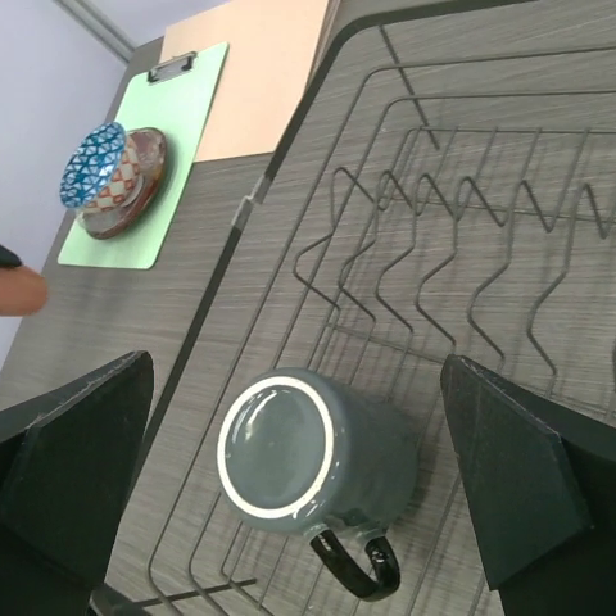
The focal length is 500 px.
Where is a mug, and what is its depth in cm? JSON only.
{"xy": [317, 458], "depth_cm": 23.8}
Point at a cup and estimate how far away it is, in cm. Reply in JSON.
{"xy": [7, 291], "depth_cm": 48.9}
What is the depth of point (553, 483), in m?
0.083
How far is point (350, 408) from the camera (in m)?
0.247
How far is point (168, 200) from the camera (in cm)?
58.9
